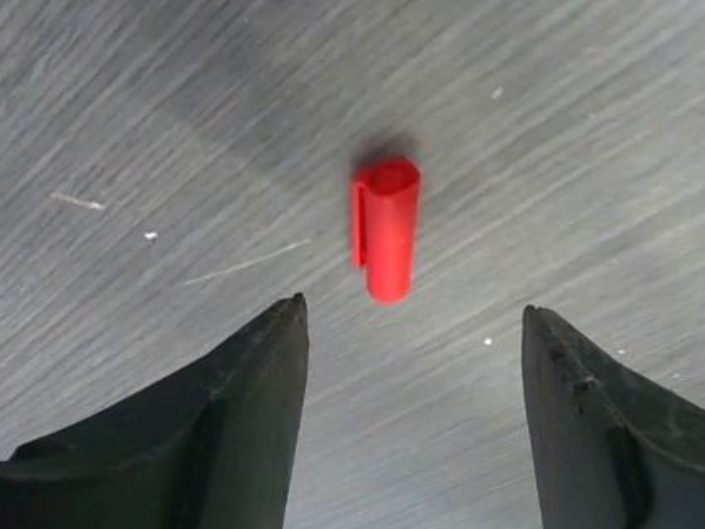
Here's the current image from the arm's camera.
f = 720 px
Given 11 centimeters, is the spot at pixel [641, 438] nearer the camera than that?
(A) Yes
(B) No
A
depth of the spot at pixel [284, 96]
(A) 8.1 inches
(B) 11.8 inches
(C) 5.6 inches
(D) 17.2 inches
C
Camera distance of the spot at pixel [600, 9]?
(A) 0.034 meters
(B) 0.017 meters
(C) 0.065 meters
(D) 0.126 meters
D
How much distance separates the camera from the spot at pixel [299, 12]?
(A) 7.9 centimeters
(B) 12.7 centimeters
B
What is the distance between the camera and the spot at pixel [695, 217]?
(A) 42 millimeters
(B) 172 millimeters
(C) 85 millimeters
B
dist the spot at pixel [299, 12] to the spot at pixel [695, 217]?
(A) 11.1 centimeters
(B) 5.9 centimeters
A
